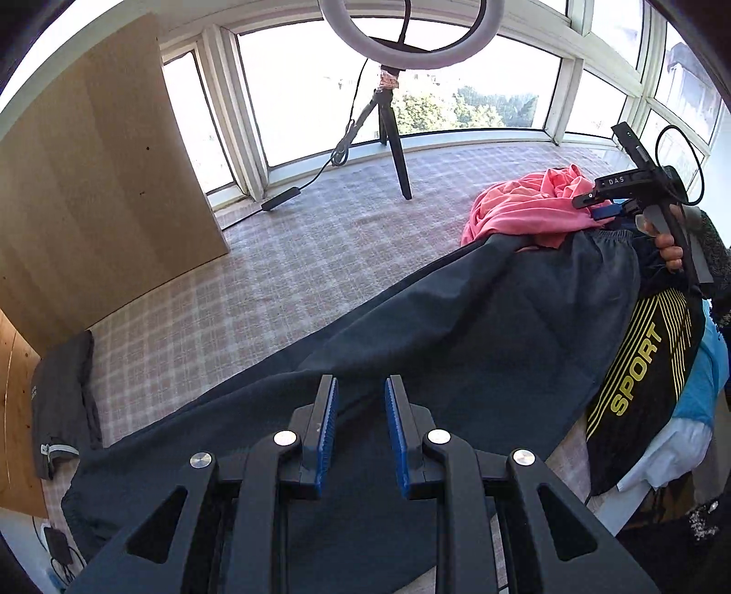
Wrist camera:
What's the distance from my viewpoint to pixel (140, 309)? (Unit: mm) 359 mm
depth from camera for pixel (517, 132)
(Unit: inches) 23.2 in
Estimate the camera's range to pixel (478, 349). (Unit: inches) 10.9 in
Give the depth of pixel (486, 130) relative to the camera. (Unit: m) 0.574 m
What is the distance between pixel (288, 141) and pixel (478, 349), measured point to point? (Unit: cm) 47.9 cm
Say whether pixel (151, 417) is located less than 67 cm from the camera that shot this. yes
